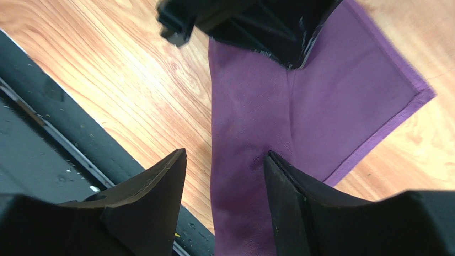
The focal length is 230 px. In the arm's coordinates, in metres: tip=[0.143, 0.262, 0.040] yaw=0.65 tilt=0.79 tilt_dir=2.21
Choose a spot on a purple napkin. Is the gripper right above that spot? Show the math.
Purple napkin: pixel (315, 113)
Going straight down, the gripper lands at: (223, 148)
Error right in the picture ≈ 0.071 m
Error up in the picture ≈ 0.024 m
Picture right, in the arm's axes = (cos(yaw), sin(yaw)) = (cos(0.65), sin(0.65)) = (0.796, 0.605)
Picture up, in the arm's axes = (-sin(yaw), cos(yaw)) = (-0.605, 0.796)
Move = error right · picture right + error up · picture up = 0.071 · (0.796, 0.605) + 0.024 · (-0.605, 0.796) = (0.042, 0.062) m
New position = tip + move = (0.143, 0.262) + (0.042, 0.062) = (0.185, 0.324) m
Distance to move = √(0.042² + 0.062²) = 0.075 m
Lined up (within 0.02 m)? 0.075 ≥ 0.02, so no
